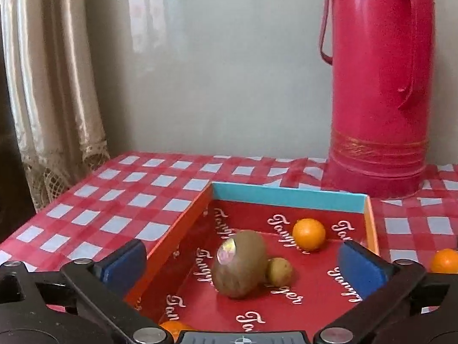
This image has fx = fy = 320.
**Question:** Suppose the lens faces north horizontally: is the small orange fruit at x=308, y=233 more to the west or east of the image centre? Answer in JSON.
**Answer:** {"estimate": "east"}

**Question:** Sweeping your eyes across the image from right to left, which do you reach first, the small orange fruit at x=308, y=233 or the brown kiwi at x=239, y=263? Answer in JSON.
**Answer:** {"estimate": "the small orange fruit"}

